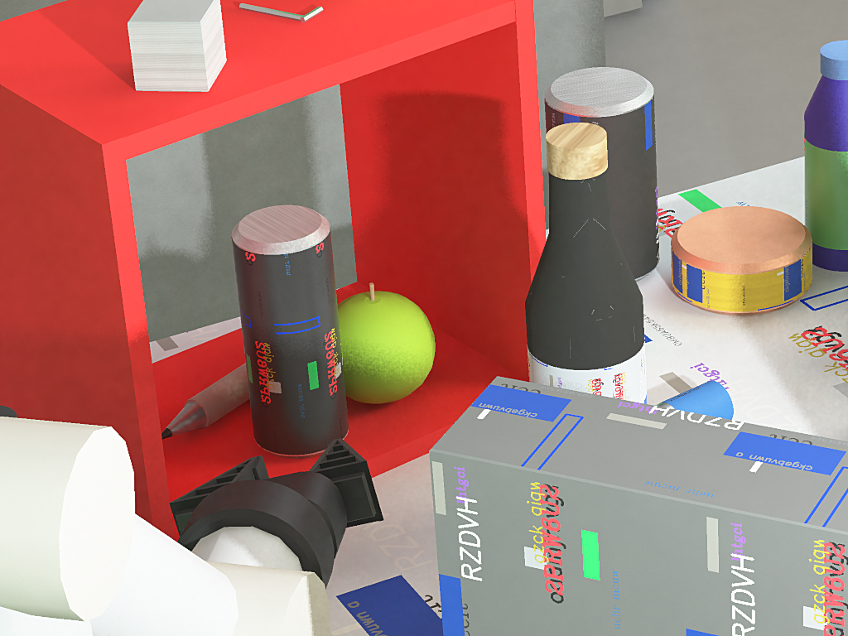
Input: Say the depth of pixel (153,154). (in m)
Output: About 2.07 metres
Input: In this picture, how far from the camera is the hex key at (281,13)? (in m)
Output: About 1.53 metres
Input: From the camera, how far is the cube at (176,45)? (in m)
Output: About 1.44 metres
Input: Estimate the distance between the camera and pixel (286,398). (in m)
Output: About 1.57 metres
Input: If I'm looking through this camera, how far away is pixel (138,33)? (in m)
Output: About 1.44 metres
Input: How far is the can at (741,260) from me, looking through this camera? (in m)
Output: About 1.71 metres
Input: Give the depth of pixel (539,434) relative to the camera. (in m)
Output: About 1.09 metres
Input: Which would the camera see as farther away: pixel (423,41) or pixel (591,45)?
Output: Pixel (591,45)
